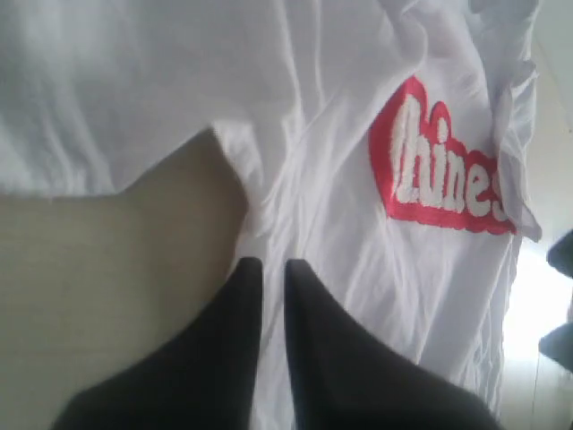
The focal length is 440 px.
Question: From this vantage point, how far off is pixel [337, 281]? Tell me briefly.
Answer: Measured from the camera, pixel [337, 281] is 20.7 centimetres away.

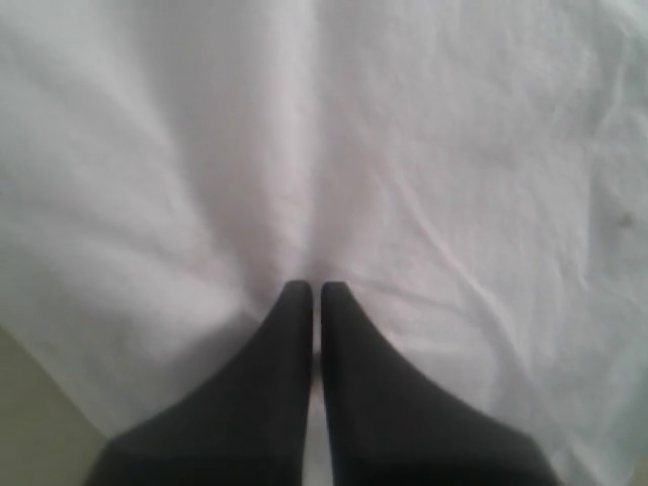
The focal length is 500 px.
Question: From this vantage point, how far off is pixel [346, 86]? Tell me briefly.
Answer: Measured from the camera, pixel [346, 86] is 12.6 centimetres away.

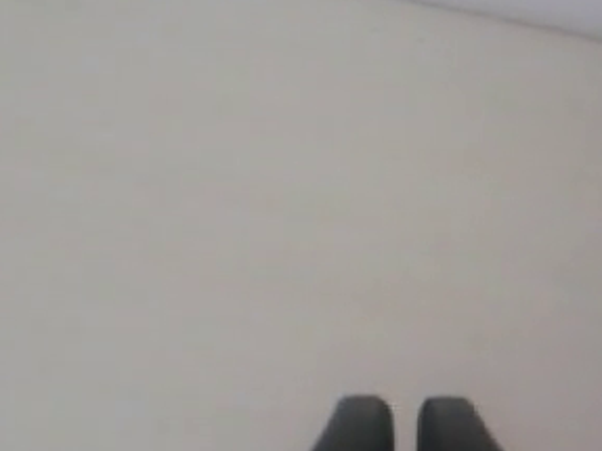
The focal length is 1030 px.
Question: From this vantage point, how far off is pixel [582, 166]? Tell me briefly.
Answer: Measured from the camera, pixel [582, 166] is 21.0 centimetres away.

